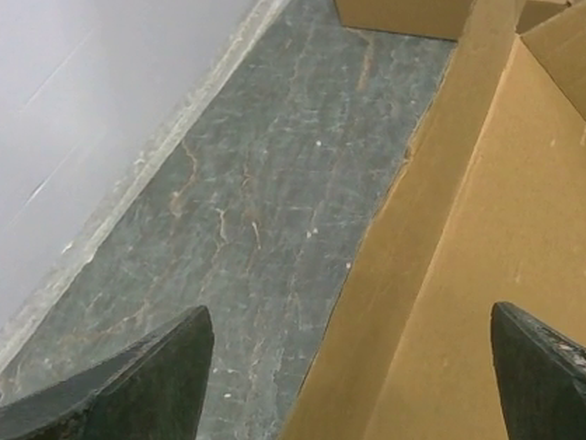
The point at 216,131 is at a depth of sixty-three centimetres.
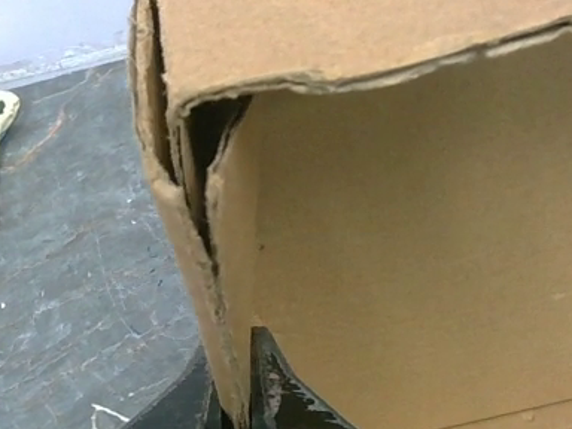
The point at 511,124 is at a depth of seventeen centimetres.
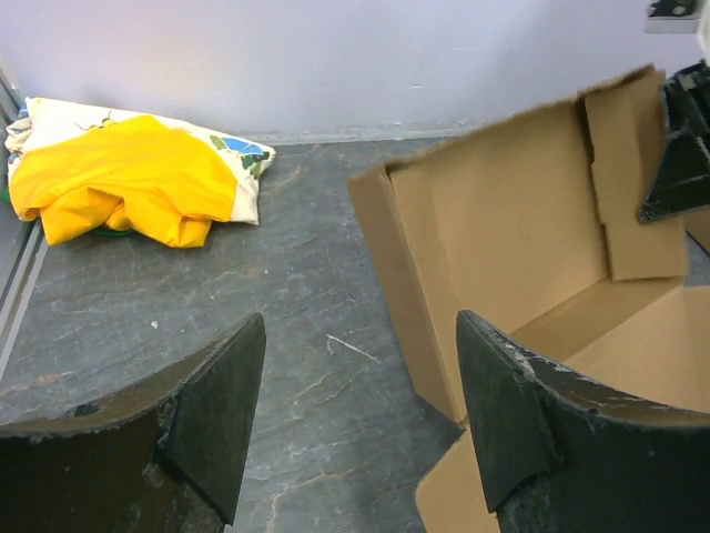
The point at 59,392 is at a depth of forty-four centimetres.
